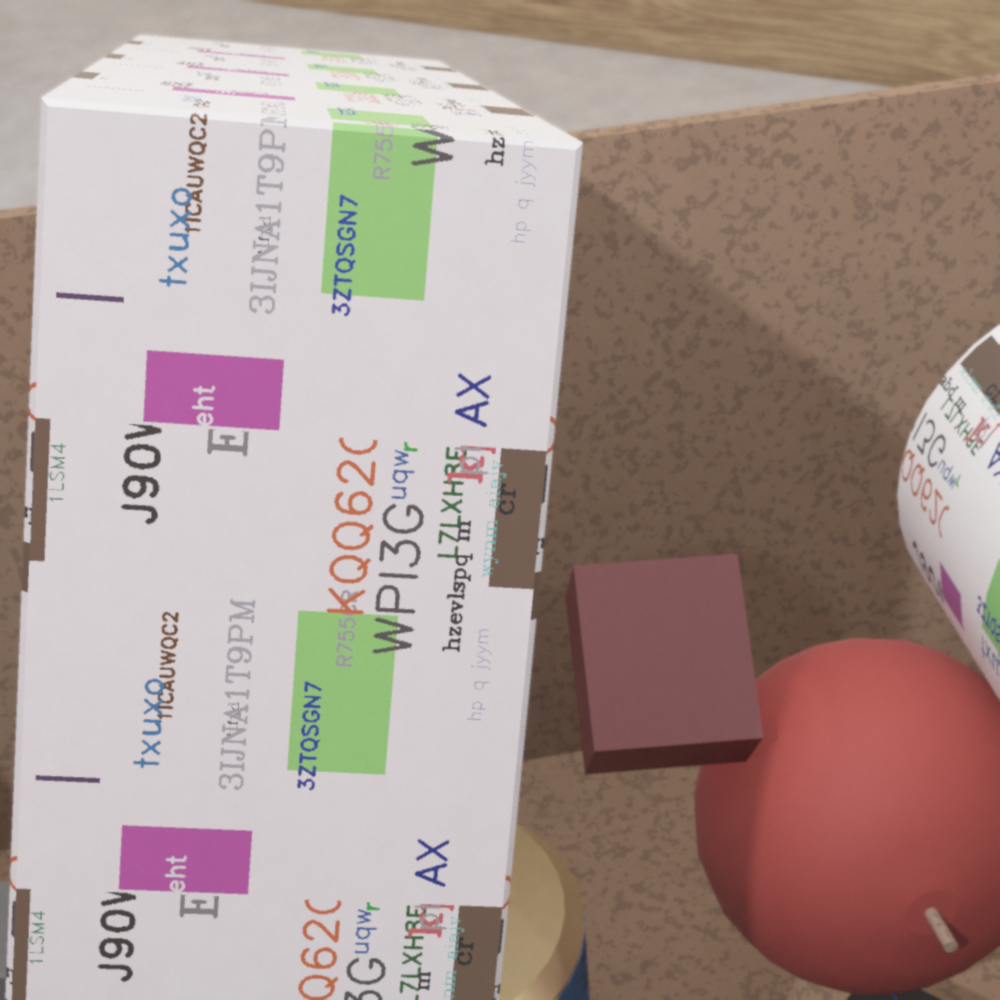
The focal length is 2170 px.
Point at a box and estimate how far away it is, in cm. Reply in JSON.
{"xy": [281, 524], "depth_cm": 25.2}
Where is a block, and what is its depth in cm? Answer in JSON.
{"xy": [662, 664], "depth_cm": 40.2}
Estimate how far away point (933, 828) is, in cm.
40.1
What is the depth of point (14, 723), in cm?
51.9
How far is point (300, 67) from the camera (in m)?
0.361
